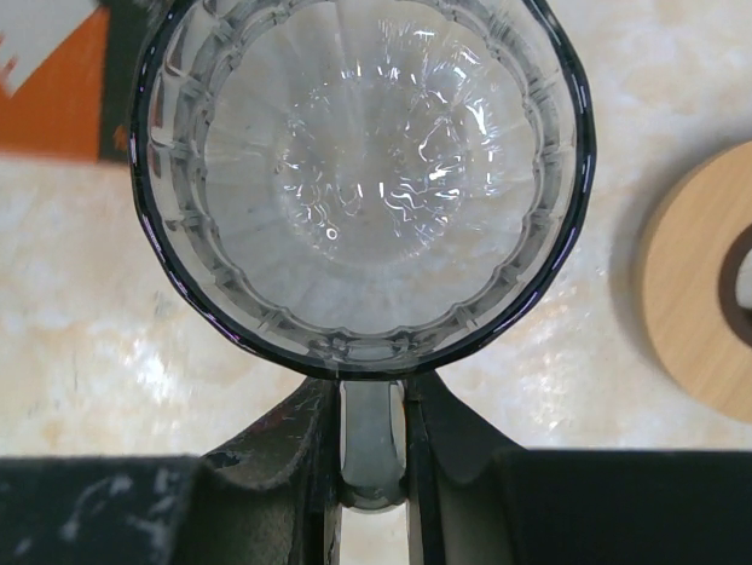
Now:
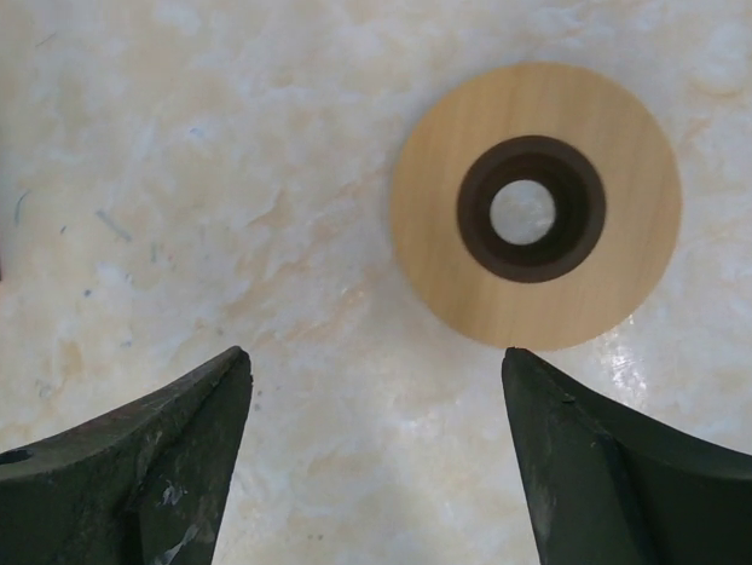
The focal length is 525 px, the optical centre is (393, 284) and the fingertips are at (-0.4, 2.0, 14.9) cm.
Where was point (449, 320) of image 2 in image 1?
[674, 370]
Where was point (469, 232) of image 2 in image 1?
[727, 287]
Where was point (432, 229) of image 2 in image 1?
[691, 271]
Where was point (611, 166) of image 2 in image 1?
out of view
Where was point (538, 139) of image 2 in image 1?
out of view
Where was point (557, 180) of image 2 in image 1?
out of view
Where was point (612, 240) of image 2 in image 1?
out of view
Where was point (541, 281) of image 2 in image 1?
out of view
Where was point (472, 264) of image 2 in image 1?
[718, 320]
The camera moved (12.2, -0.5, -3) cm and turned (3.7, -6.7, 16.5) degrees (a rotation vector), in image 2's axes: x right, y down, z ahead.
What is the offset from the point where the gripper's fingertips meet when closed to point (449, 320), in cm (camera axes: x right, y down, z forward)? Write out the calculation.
Match in image 1: (674, 370)
Lens distortion: small
Corrected for the turn = (674, 370) rotated by (-3.7, 6.7, -16.5) degrees = (780, 312)
Disparity in x = 780 - 449 = 331 px
Pixels from centre = 780 - 393 = 387 px
Depth = (focal length * move right - pixels from centre * move ahead) / disparity = (525 * 12.2 - 387 * (-3)) / 331 = (6405 - (-1161)) / 331 = 7566 / 331 = 22.9 cm
Right of the camera = (x - centre x) * depth / focal length = (449 - 393) * 22.9 / 525 = 2.4 cm
Down from the camera = (y - centre y) * depth / focal length = (320 - 284) * 22.9 / 525 = 1.6 cm
From the fingertips = (right, down, depth) - fingertips = (2.4, 1.6, 22.9) - (-0.4, 2.0, 14.9) = (2.8, -0.4, 8.0) cm
Between the fingers? no
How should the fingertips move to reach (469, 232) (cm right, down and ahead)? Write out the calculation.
Match in image 1: (727, 287)
Lens distortion: small
Corrected for the turn = (727, 287) rotated by (-3.7, 6.7, -16.5) degrees = (809, 210)
Disparity in x = 809 - 469 = 340 px
Pixels from centre = 809 - 393 = 416 px
Depth = (focal length * move right - pixels from centre * move ahead) / disparity = (525 * 12.2 - 416 * (-3)) / 340 = (6405 - (-1248)) / 340 = 7653 / 340 = 22.5 cm
Right of the camera = (x - centre x) * depth / focal length = (469 - 393) * 22.5 / 525 = 3.3 cm
Down from the camera = (y - centre y) * depth / focal length = (232 - 284) * 22.5 / 525 = -2.2 cm
From the fingertips = (right, down, depth) - fingertips = (3.3, -2.2, 22.5) - (-0.4, 2.0, 14.9) = (3.7, -4.2, 7.6) cm
Between the fingers? no
